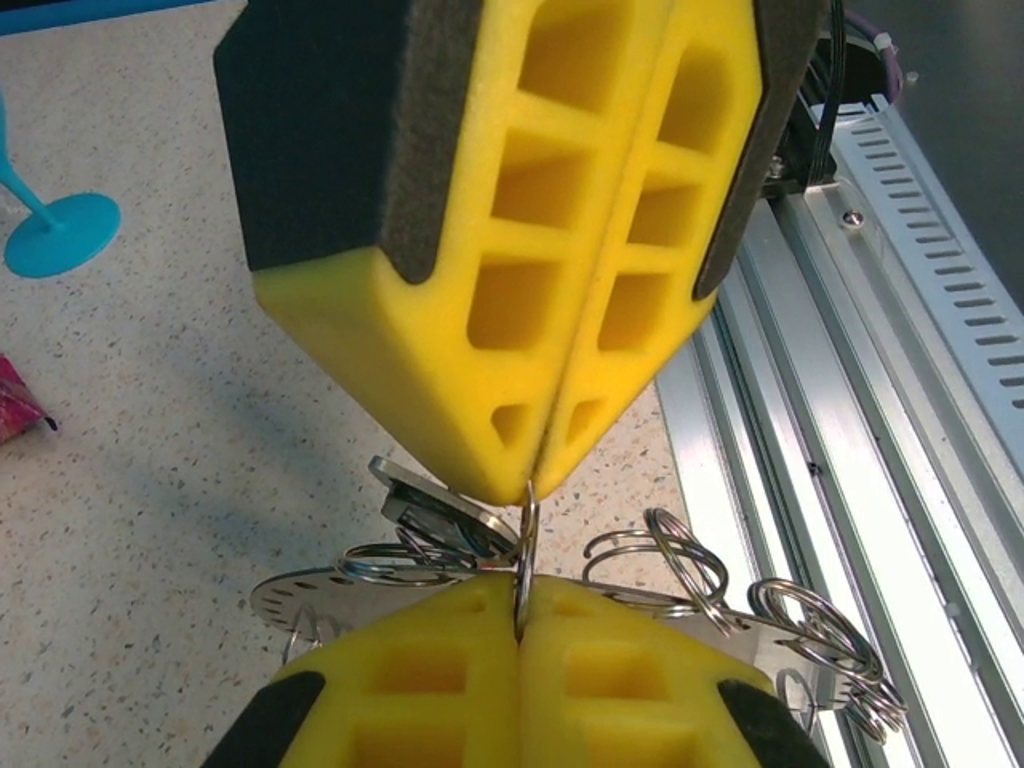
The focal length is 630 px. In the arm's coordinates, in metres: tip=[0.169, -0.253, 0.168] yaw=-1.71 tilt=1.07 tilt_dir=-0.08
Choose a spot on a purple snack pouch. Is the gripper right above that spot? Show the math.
Purple snack pouch: at (20, 408)
Going straight down, the gripper lands at: (576, 721)
Gap right in the picture ≈ -0.254 m
Gap up in the picture ≈ 0.129 m
Picture right, in the arm's axes = (cos(yaw), sin(yaw)) = (cos(-1.71), sin(-1.71)) = (-0.139, -0.990)
Picture up, in the arm's axes = (-sin(yaw), cos(yaw)) = (0.990, -0.139)
Move = gap right × picture right + gap up × picture up = -0.254 × (-0.139, -0.990) + 0.129 × (0.990, -0.139) = (0.163, 0.234) m
Goal = tip + move = (0.169, -0.253) + (0.163, 0.234) = (0.332, -0.019) m
Length of the move = √(0.163² + 0.234²) = 0.285 m
Lined up (within 0.02 m)? 0.285 ≥ 0.02, so no
